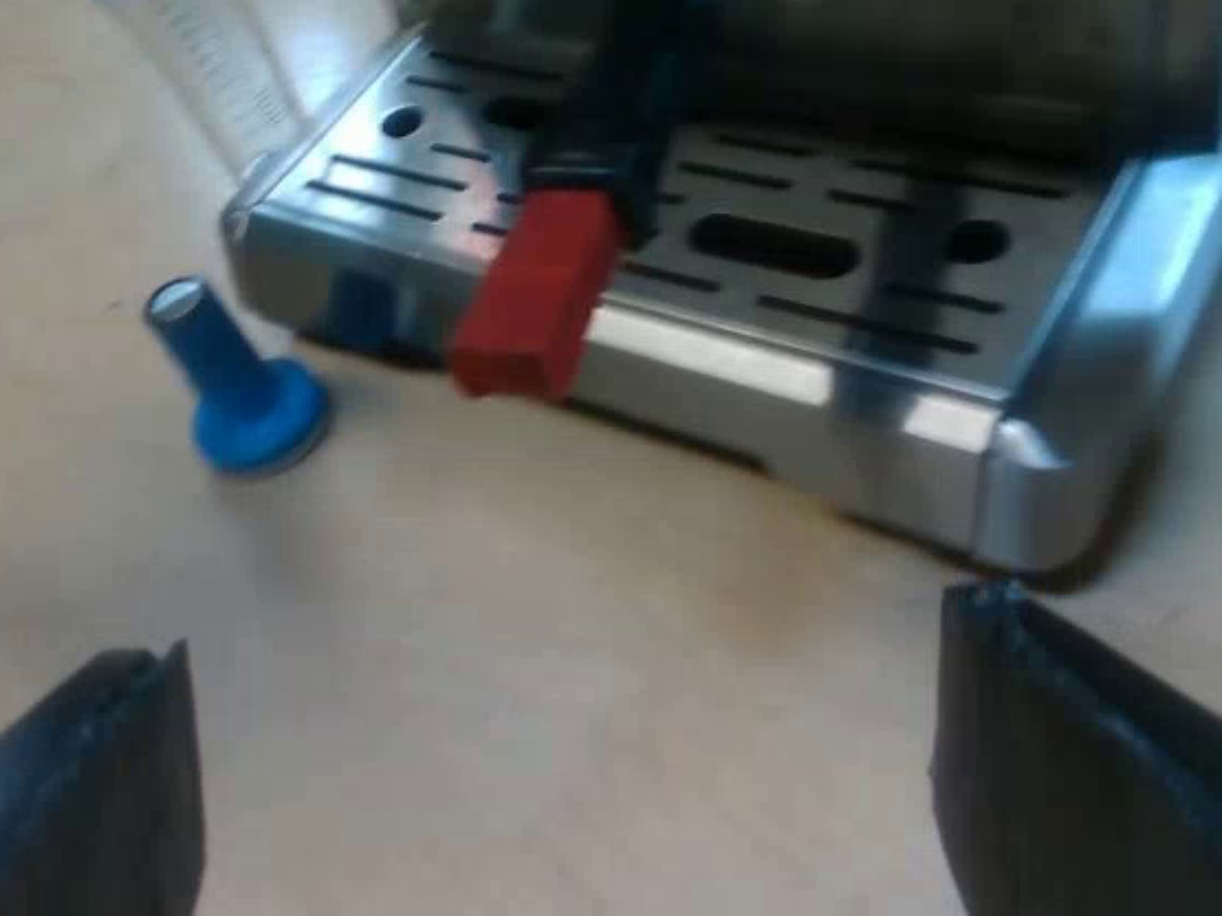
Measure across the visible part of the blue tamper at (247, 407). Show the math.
Actual size ~ 7.1 cm
Opposite edges: (148, 323), (303, 454)
Size in pixels = sqrt((303 - 148)**2 + (454 - 323)**2) = 203 px
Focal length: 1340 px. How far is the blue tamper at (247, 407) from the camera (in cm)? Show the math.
Depth = focal length * actual size / size in pixels = 1340 * 7.1 / 203 = 46.9 cm
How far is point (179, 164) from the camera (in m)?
0.638
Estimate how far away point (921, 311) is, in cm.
37.5
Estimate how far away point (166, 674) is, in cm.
9.8
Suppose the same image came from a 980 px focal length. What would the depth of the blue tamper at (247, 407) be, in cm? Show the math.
Depth = focal length * actual size / size in pixels = 980 * 7.1 / 203 = 34.3 cm
